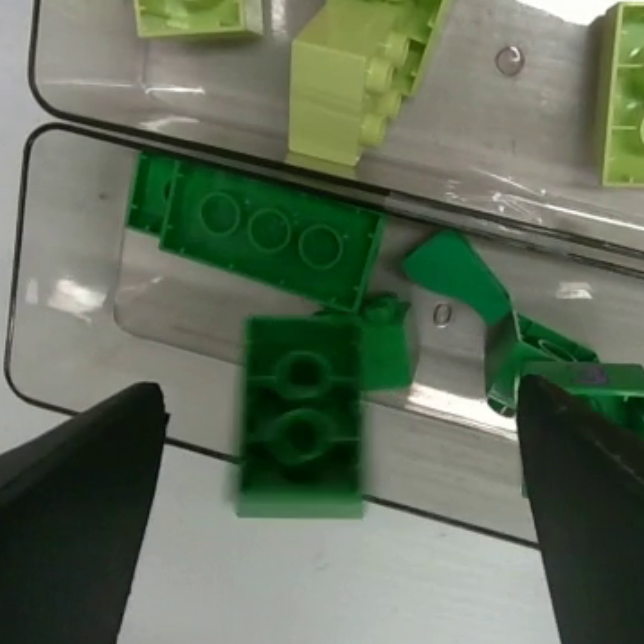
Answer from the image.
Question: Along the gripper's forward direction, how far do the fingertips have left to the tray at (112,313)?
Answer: The tray at (112,313): 77 mm.

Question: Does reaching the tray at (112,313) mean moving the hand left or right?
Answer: Confirmed: left.

